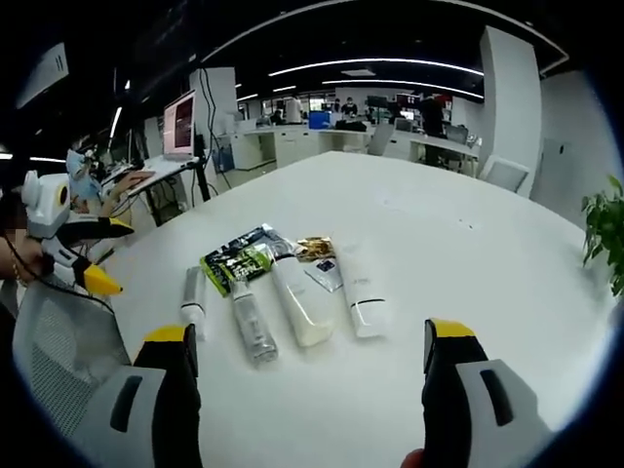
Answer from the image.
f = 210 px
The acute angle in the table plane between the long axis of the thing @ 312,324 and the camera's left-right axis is 69 deg.
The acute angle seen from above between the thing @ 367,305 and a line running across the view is 88 deg.
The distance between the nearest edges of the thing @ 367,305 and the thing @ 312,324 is 2 centimetres.
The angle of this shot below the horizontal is 33 deg.
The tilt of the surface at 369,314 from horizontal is 5 deg.
